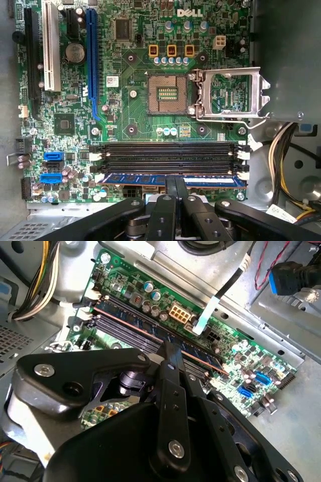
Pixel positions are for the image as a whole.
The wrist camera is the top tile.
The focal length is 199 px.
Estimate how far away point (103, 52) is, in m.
0.208
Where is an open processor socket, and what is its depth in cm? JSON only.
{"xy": [166, 94], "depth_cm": 21.0}
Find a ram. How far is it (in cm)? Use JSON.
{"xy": [151, 179], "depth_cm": 19.2}
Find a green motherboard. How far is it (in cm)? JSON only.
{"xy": [131, 115], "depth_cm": 21.2}
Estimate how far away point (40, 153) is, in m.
0.215
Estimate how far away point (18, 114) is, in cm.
21.1
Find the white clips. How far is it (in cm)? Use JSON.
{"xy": [242, 155], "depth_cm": 19.8}
